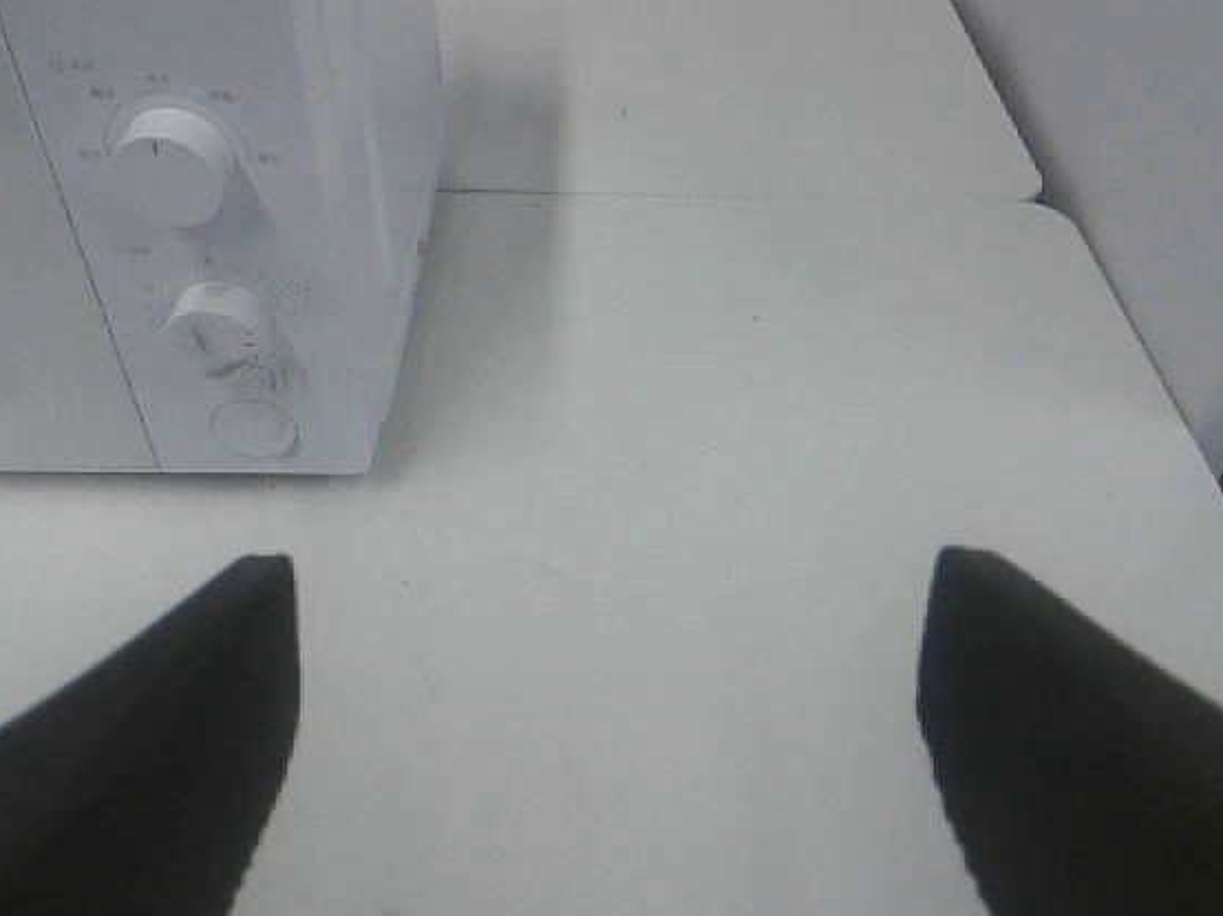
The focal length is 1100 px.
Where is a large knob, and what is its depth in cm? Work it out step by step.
Location: (173, 164)
Opposite edges: (147, 217), (198, 117)
Span in the image = sqrt((198 - 147)^2 + (217 - 117)^2) = 112 px
Actual span: about 3.9 cm
Depth = focal length * actual span / span in the image = 1100 * 3.9 / 112 = 38.3 cm
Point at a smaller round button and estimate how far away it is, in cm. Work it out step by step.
Location: (254, 429)
Opposite edges: (213, 429), (296, 429)
Span in the image = 296 - 213 = 83 px
Actual span: about 3.6 cm
Depth = focal length * actual span / span in the image = 1100 * 3.6 / 83 = 47.7 cm
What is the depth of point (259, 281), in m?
0.42
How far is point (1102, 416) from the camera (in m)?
0.56
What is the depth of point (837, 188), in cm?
70.2
